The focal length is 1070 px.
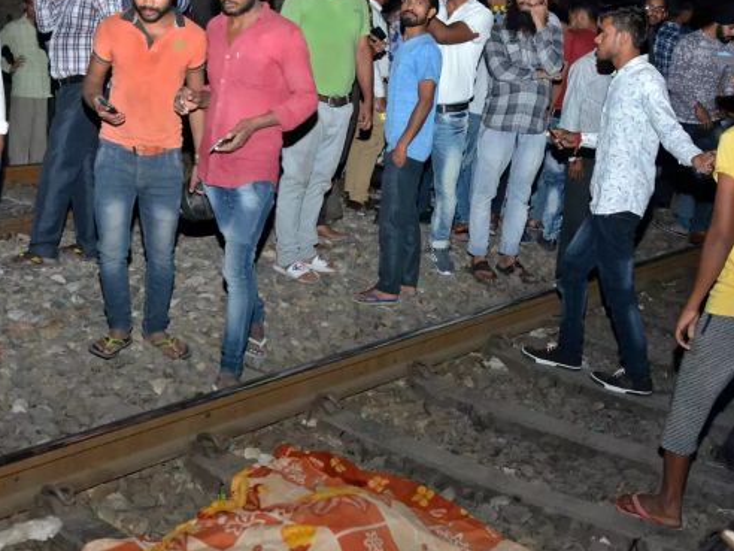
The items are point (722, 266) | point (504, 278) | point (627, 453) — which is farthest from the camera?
point (504, 278)

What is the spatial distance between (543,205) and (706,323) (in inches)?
216

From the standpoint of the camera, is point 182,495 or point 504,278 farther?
point 504,278

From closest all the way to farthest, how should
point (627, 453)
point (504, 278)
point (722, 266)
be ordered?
point (722, 266) < point (627, 453) < point (504, 278)

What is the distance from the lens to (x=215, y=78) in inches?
225

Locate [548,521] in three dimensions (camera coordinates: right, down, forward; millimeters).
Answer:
(831, 1137, 5056)

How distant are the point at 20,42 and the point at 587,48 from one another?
18.5 feet

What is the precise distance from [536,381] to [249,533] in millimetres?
3170

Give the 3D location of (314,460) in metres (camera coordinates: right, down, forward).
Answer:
(-0.25, 0.87, 5.06)

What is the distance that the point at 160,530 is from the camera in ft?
15.1

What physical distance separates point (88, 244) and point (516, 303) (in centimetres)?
323

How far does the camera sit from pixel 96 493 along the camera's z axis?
15.6ft

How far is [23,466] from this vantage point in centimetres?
451

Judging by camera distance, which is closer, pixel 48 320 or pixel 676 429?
pixel 676 429

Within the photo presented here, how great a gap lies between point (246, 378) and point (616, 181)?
2.44m

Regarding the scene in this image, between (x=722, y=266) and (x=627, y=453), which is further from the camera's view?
(x=627, y=453)

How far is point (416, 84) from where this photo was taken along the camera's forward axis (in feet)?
24.7

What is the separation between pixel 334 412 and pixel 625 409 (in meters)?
1.89

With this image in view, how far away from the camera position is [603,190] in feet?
20.9

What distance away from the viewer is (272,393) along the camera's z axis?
5673mm

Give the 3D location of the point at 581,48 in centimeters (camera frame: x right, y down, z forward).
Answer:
(185, -197, 951)

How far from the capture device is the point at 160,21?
5.72m

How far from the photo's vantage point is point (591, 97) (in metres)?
7.80
